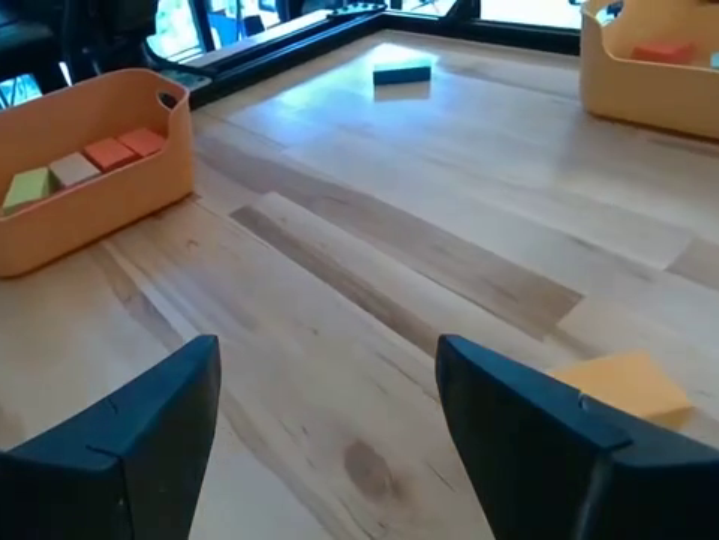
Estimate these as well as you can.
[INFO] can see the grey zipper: No
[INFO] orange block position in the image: column 622, row 386
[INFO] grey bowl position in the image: Can't see any grey bowl
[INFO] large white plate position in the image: Not in view
